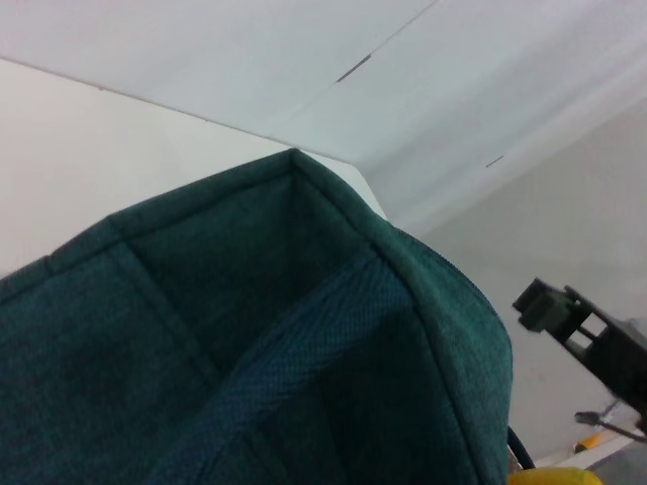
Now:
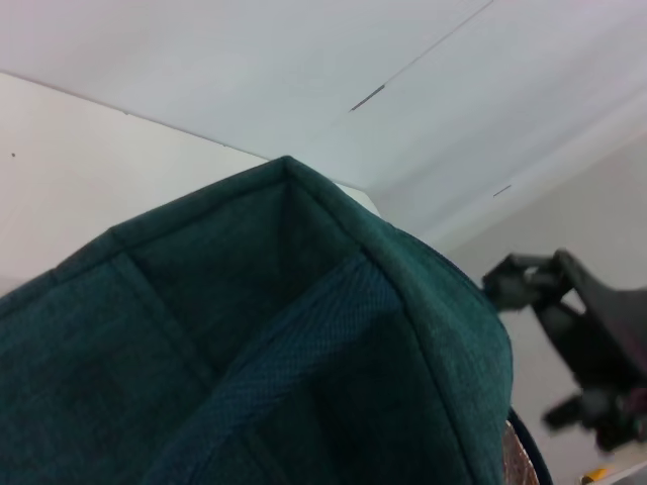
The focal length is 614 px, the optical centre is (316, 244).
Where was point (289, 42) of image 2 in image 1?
[269, 13]
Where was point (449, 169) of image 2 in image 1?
[438, 141]
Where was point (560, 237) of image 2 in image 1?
[551, 209]
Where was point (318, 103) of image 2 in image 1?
[303, 76]
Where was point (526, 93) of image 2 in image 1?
[516, 62]
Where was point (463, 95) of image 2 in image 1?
[452, 65]
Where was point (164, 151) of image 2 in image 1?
[142, 128]
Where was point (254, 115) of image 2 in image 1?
[235, 89]
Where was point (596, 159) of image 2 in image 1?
[588, 128]
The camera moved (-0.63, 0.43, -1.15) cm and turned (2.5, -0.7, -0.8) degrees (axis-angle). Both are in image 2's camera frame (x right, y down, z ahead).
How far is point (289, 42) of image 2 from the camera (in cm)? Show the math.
Match in image 1: (269, 13)
Lens distortion: small
Without the rotation = (269, 13) rotated by (-2.5, 0.7, 0.8) degrees = (280, 43)
Parallax in x = 280 - 289 = -9 px, too small to triangulate
Depth ≈ 50.1 cm
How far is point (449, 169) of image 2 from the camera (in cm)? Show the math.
Match in image 1: (438, 141)
Lens distortion: small
Without the rotation = (438, 141) rotated by (-2.5, 0.7, 0.8) degrees = (446, 170)
Parallax in x = 446 - 449 = -3 px, too small to triangulate
Depth ≈ 99.5 cm
